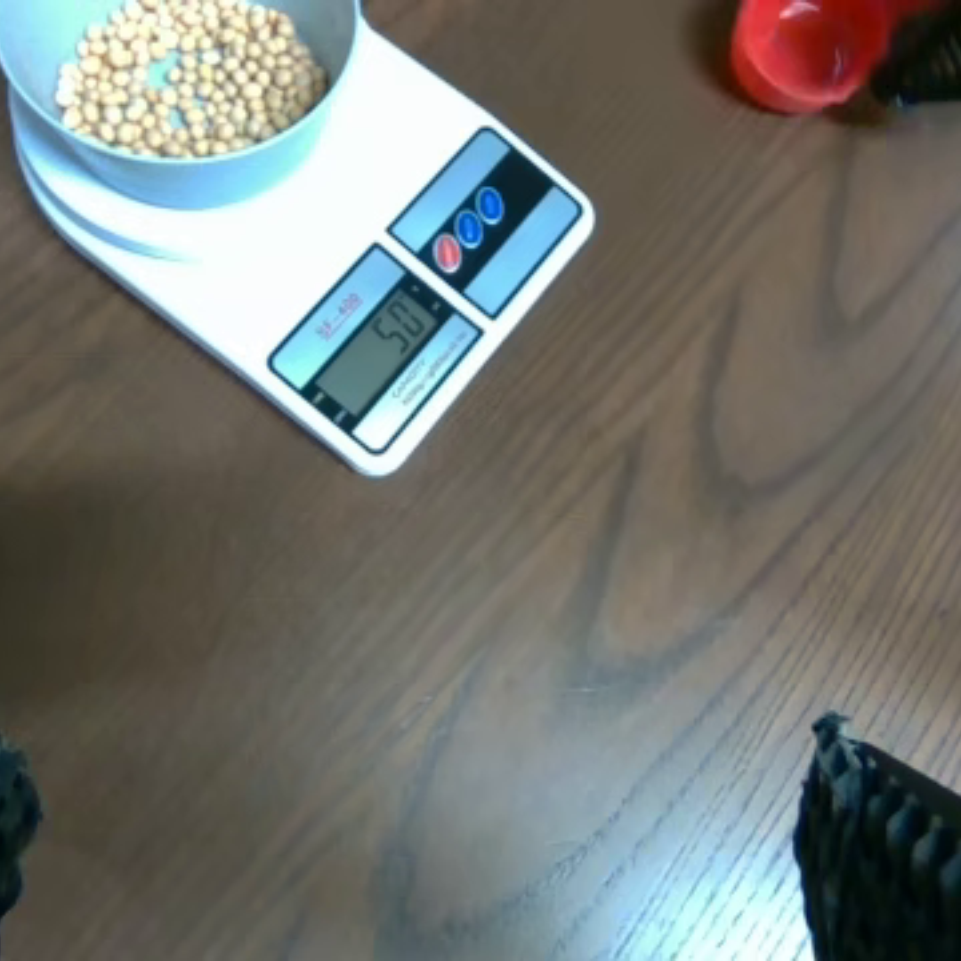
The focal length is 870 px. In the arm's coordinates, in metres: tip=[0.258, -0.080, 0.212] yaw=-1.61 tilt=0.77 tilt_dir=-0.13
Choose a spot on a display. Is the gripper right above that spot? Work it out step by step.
Display: at (375, 337)
Going straight down, the gripper lands at: (358, 768)
Error right in the picture: about 0.001 m
Error up in the picture: about 0.157 m
Picture right, in the arm's axes = (cos(yaw), sin(yaw)) = (cos(-1.61), sin(-1.61)) = (-0.039, -0.999)
Picture up, in the arm's axes = (-sin(yaw), cos(yaw)) = (0.999, -0.039)
Move = error right * picture right + error up * picture up = 0.001 * (-0.039, -0.999) + 0.157 * (0.999, -0.039) = (0.157, -0.007) m
New position = tip + move = (0.258, -0.080) + (0.157, -0.007) = (0.415, -0.087) m
Length of the move = sqrt(0.157^2 + (-0.007)^2) = 0.157 m
Lined up (within 0.02 m)? 0.157 >= 0.02, so no
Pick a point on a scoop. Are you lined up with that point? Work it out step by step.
Scoop: at (799, 49)
Going straight down, the gripper lands at: (358, 768)
Error right in the picture: about 0.191 m
Error up in the picture: about 0.315 m
Picture right, in the arm's axes = (cos(yaw), sin(yaw)) = (cos(-1.61), sin(-1.61)) = (-0.039, -0.999)
Picture up, in the arm's axes = (-sin(yaw), cos(yaw)) = (0.999, -0.039)
Move = error right * picture right + error up * picture up = 0.191 * (-0.039, -0.999) + 0.315 * (0.999, -0.039) = (0.307, -0.203) m
New position = tip + move = (0.258, -0.080) + (0.307, -0.203) = (0.565, -0.283) m
Length of the move = sqrt(0.307^2 + (-0.203)^2) = 0.368 m
Lined up (within 0.02 m)? 0.368 >= 0.02, so no
